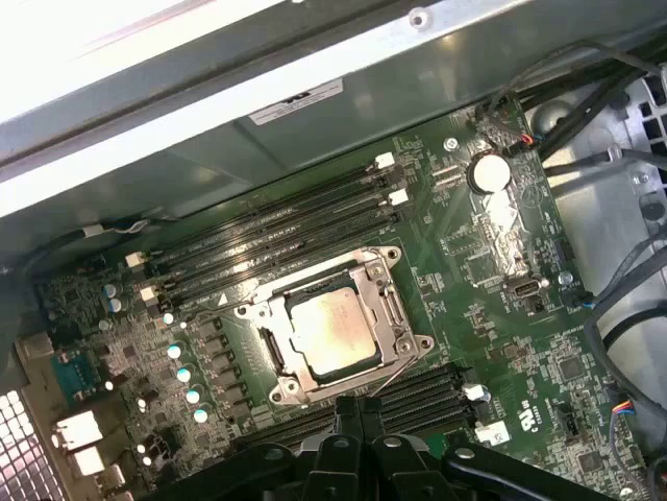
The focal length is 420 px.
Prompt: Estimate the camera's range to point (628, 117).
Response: 241mm

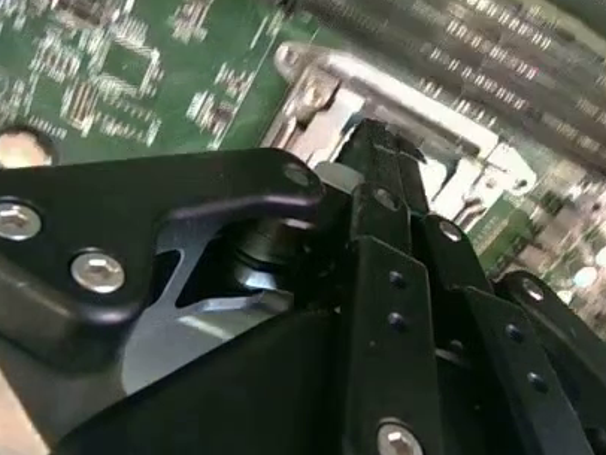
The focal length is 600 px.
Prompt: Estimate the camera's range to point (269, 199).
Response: 102mm

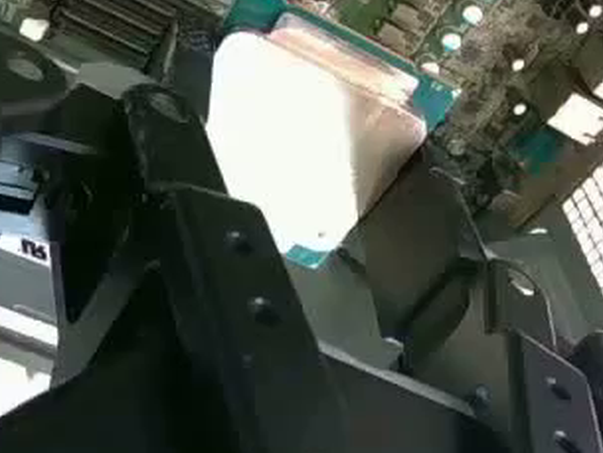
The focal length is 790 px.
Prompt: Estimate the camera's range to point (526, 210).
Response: 350mm

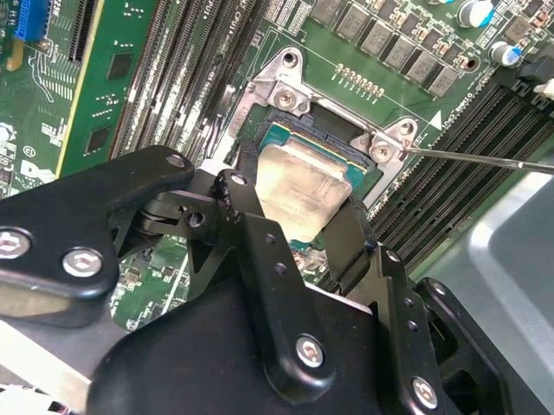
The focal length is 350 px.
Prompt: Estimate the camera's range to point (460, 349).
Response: 96mm

